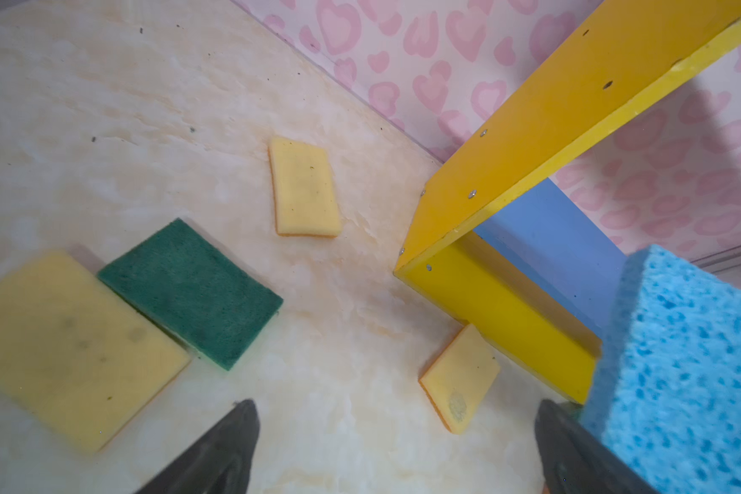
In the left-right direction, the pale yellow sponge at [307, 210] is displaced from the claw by 0.095 m left.
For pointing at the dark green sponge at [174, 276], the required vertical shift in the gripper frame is down.
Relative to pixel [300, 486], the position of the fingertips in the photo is higher.
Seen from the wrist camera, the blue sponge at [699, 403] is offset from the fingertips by 0.122 m right.
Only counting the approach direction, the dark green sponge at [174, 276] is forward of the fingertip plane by 0.139 m.
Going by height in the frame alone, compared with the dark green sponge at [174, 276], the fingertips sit lower.
